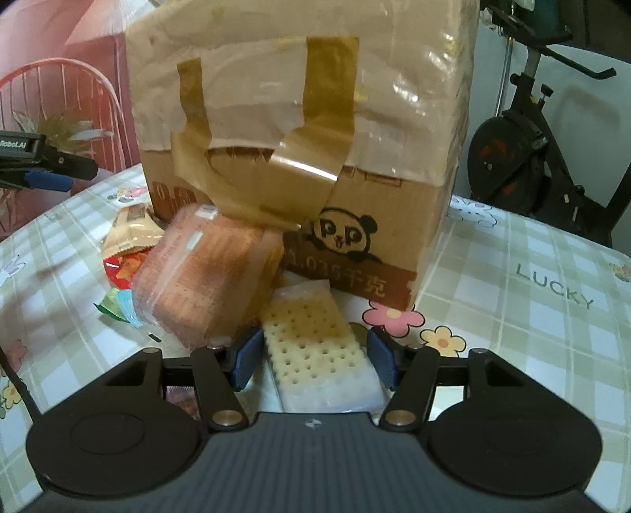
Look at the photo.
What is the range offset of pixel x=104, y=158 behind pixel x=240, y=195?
33.8 centimeters
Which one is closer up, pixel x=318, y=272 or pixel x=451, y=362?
Pixel x=451, y=362
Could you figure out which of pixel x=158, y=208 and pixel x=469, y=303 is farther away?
Pixel x=158, y=208
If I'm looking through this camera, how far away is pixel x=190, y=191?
23.5 centimeters
